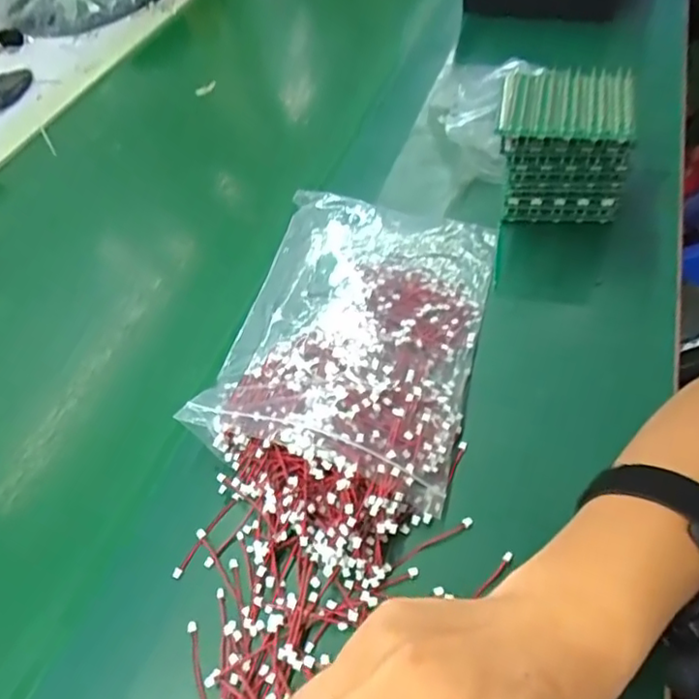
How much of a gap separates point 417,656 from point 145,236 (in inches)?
31.55

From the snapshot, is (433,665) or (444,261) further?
(444,261)

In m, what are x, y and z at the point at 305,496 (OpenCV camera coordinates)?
(-0.025, 0.083, 0.336)

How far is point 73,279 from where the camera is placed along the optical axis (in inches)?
32.36

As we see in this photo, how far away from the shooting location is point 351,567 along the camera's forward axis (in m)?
0.320

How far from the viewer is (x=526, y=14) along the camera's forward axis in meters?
0.775

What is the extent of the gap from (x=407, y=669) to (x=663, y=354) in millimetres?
347

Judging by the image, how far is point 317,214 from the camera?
1.531 feet

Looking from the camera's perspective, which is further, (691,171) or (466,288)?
(691,171)

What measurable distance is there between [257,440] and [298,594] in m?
0.095

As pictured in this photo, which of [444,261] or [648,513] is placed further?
[444,261]

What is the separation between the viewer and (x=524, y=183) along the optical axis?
18.42 inches

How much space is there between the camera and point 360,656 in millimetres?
210

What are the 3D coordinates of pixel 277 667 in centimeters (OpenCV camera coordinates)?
(-3.6, 15.8, 29.5)

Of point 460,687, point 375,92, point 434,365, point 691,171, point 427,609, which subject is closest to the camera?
point 460,687

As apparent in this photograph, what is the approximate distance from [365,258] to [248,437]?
184 millimetres

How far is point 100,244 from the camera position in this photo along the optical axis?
33.20 inches

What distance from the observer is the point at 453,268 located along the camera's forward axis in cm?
46.3

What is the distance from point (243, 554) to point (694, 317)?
0.660m

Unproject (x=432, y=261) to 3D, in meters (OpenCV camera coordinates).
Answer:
(0.065, -0.069, 0.469)

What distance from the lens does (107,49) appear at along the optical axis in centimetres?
87.2

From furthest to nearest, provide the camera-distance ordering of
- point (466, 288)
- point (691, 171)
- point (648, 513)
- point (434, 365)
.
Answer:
point (691, 171) → point (466, 288) → point (434, 365) → point (648, 513)

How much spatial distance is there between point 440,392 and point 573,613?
18.2 cm
